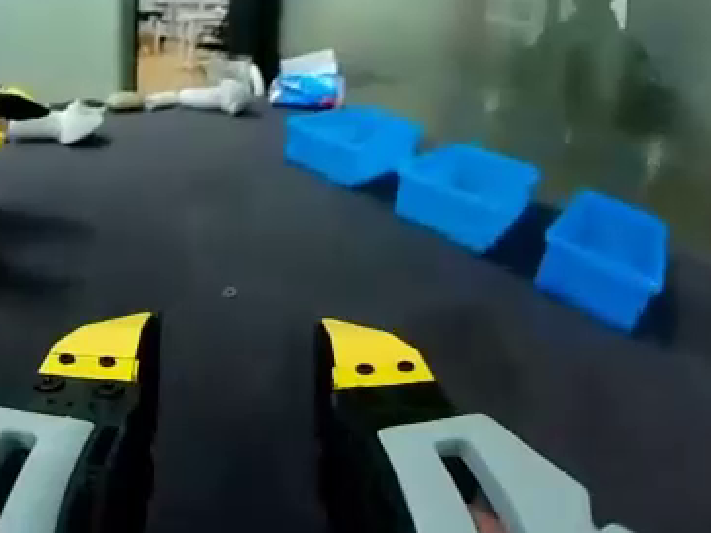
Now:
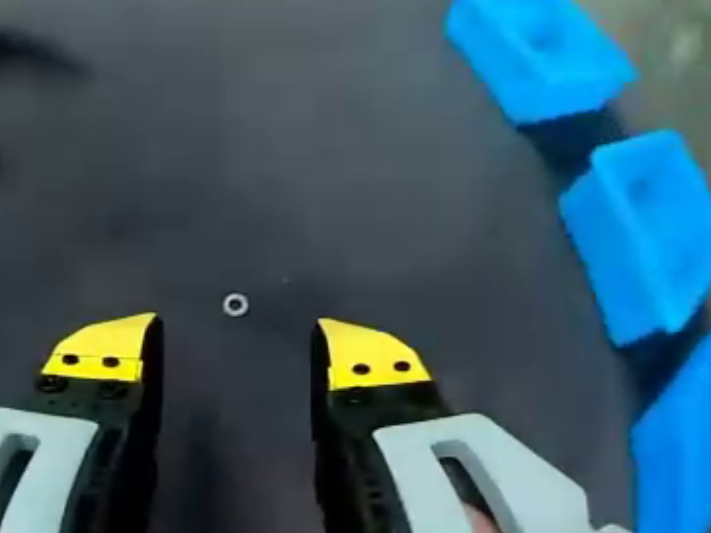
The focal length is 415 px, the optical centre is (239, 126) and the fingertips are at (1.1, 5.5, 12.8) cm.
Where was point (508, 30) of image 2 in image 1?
[333, 139]
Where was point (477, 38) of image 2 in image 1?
[310, 151]
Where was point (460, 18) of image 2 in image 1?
[294, 146]
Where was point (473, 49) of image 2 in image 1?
[308, 159]
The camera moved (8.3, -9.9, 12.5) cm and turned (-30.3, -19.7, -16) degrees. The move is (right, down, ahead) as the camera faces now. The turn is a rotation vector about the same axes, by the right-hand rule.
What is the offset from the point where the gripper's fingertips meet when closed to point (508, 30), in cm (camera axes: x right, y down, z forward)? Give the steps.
Match in image 1: (333, 139)
Lens distortion: too large to triangulate
Depth by eye ≈ 24.2 cm
Right of the camera ≈ 18.9 cm
Down from the camera ≈ -6.8 cm
From the fingertips = (right, down, depth) - fingertips = (18.9, -6.8, 24.2) - (1.1, 5.5, 12.8) = (17.8, -12.3, 11.4) cm
Between the fingers? no
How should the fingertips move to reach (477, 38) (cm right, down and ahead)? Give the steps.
Match in image 1: (310, 151)
Lens distortion: too large to triangulate
Depth by eye ≈ 27.3 cm
Right of the camera ≈ 18.0 cm
Down from the camera ≈ -6.7 cm
From the fingertips = (right, down, depth) - fingertips = (18.0, -6.7, 27.3) - (1.1, 5.5, 12.8) = (16.9, -12.2, 14.5) cm
Between the fingers? no
